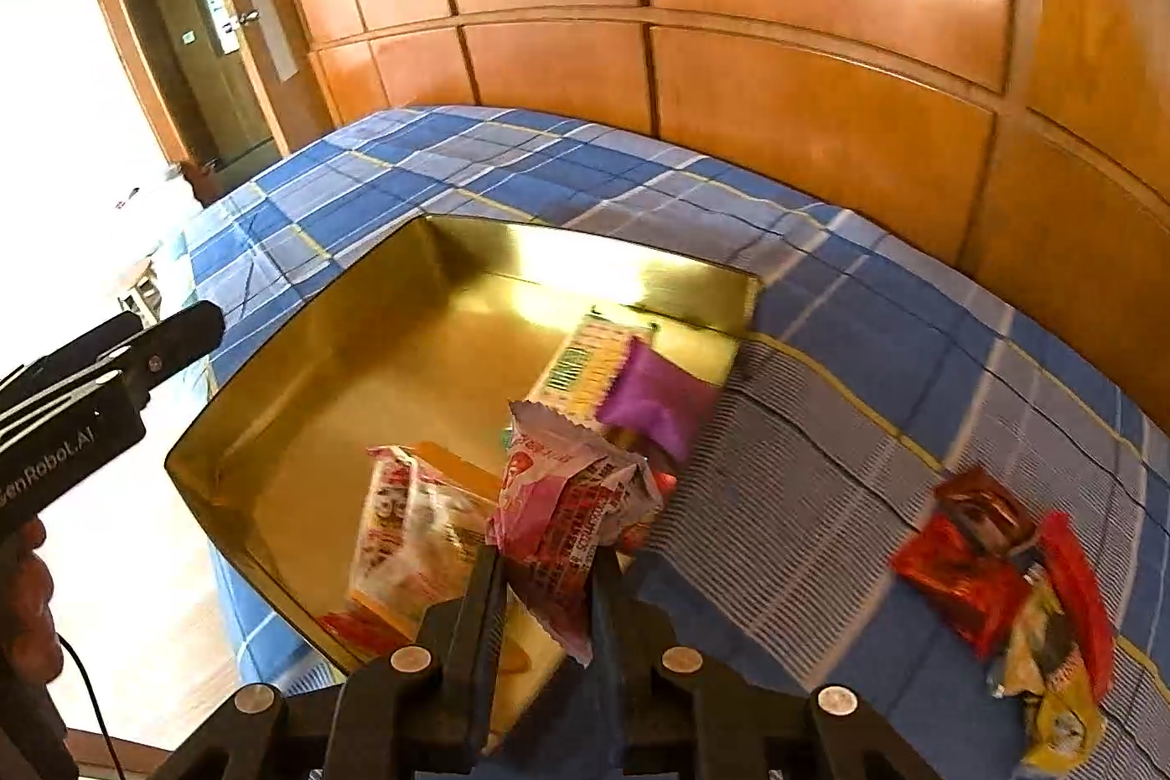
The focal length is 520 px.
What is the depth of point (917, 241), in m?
0.364
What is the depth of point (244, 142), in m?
3.153
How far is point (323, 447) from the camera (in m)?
0.308
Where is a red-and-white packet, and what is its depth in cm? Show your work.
Pixel: (572, 490)
Endpoints: (520, 598), (595, 433)
Size in the image = √((595 - 520)² + (598 - 433)²) = 181 px
Real size ≈ 4.3 cm
Distance from the camera = focal length · real size / size in the image = 520 · 4.3 / 181 = 12.4 cm
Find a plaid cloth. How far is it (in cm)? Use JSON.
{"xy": [883, 372], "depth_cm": 27.0}
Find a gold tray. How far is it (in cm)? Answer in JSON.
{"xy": [446, 324], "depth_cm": 36.1}
